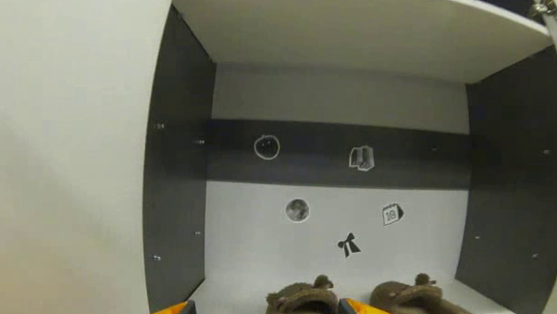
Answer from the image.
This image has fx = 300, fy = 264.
Out of the point at <377, 128> and the point at <157, 207>, the one further from the camera is the point at <377, 128>.
In this image, the point at <478, 100> is behind the point at <38, 106> by roughly 0.32 meters.
The point at <140, 198> has a depth from the camera of 0.26 meters.
The distance from the camera to the point at <282, 102> is 0.51 meters.
From the point at <424, 10> to the point at <140, 198> it is 0.39 meters.
Looking through the camera, the point at <424, 10> is about 0.28 meters away.
